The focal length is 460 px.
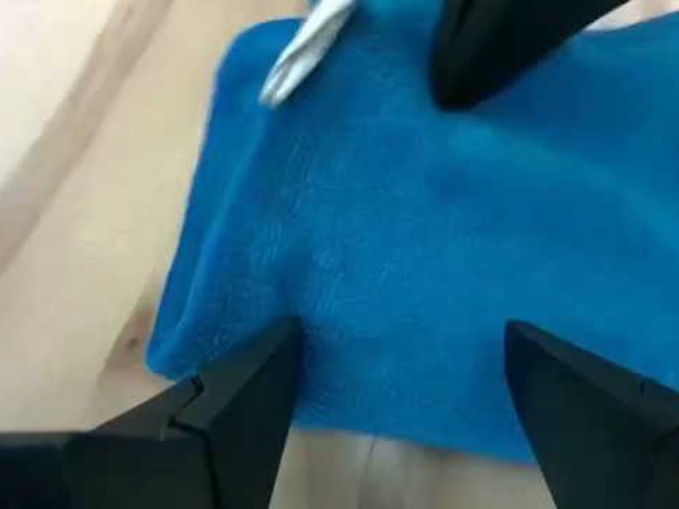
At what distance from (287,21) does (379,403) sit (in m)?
0.107

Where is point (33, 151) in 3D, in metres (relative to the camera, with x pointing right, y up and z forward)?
(-0.078, 0.026, 0.119)

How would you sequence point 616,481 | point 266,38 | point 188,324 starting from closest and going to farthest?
point 616,481 < point 188,324 < point 266,38

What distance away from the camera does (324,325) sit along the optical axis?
0.341 feet

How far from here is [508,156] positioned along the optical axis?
0.118 metres

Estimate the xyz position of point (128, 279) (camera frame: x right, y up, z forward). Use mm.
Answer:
(-50, -6, 111)

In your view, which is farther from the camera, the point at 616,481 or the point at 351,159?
the point at 351,159

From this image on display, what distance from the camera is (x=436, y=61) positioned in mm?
120

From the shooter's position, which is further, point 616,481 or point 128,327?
point 128,327

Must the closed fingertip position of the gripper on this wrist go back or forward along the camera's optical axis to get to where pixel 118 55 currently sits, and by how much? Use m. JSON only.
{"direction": "forward", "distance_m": 0.023}

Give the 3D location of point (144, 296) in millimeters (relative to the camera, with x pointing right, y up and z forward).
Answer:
(-46, -10, 110)

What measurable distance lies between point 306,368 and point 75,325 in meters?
0.053

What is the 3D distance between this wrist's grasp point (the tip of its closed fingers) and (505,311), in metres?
0.026

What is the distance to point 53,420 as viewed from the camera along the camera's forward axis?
0.099 metres

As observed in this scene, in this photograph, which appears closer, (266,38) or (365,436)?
(365,436)

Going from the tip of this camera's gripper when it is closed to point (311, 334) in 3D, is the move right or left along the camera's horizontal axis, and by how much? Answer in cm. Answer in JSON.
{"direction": "left", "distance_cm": 2.1}

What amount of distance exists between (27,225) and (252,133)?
58mm

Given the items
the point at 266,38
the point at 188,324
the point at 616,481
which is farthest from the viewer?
the point at 266,38

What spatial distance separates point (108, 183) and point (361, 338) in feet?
0.247

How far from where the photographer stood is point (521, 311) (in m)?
0.109

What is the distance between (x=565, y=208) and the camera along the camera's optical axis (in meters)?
0.117

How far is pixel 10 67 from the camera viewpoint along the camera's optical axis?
0.126 m

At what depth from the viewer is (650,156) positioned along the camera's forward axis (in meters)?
0.129

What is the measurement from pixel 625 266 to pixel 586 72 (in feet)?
0.200

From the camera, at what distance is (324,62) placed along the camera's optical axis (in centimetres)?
11.4

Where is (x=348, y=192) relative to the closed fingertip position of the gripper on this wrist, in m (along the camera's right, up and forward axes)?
(-0.013, 0.035, 0.003)

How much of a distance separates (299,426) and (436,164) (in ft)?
0.234
